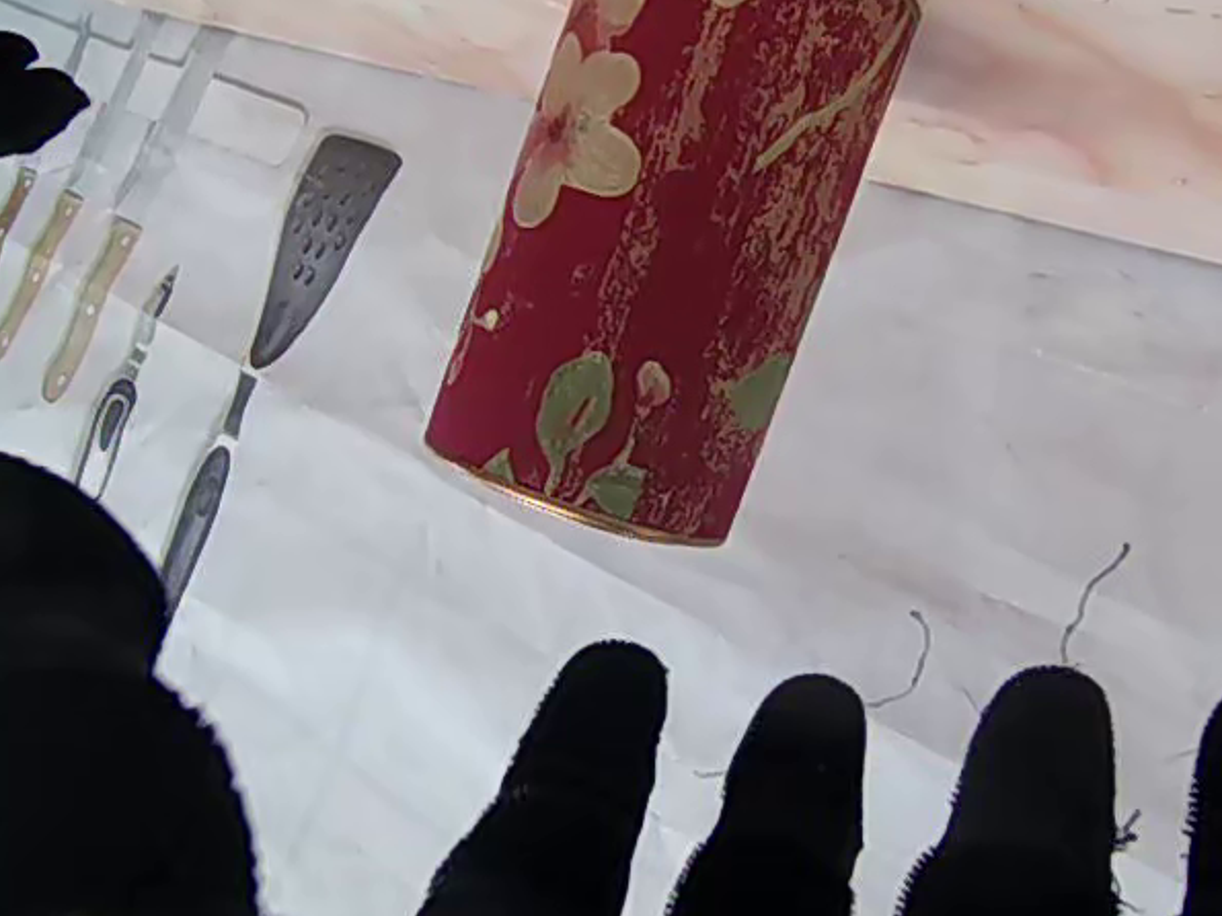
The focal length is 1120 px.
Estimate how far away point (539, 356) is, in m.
0.308
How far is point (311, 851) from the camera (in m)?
0.673
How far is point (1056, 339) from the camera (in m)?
0.536
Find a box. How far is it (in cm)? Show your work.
Pixel: (668, 214)
Edges: (516, 159), (829, 267)
Apparent size = sqrt((829 - 516)**2 + (267 - 159)**2) = 331 px
Physical size ~ 9.5 cm
Depth = focal length * physical size / apparent size = 1120 * 9.5 / 331 = 32.1 cm
